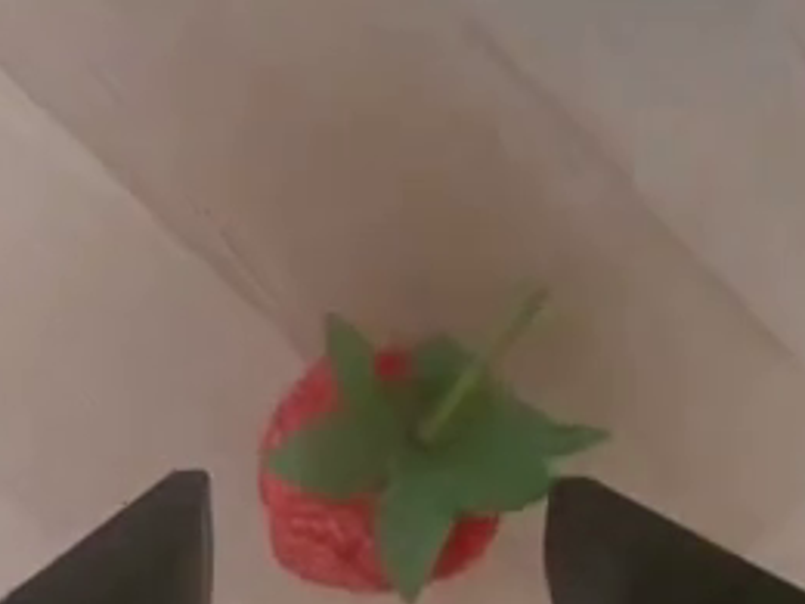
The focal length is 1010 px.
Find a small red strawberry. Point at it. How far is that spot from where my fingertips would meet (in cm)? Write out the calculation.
Where the fingertips would meet: pixel (397, 536), depth ≈ 10.9 cm
Small red strawberry: pixel (407, 450), depth ≈ 13.6 cm
Forward = object depth − fingertip depth = 13.6 − 10.9 = 2.7 cm
Right of the fingertips ≈ 0.4 cm
Down from the fingertips ≈ -0.7 cm
Total distance = √(forward² + right² + down²) = √(2.7² + 0.4² + (-0.7)²) = 2.8 cm
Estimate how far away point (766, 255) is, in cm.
14.0
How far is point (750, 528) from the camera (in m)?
0.15
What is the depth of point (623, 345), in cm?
14.4
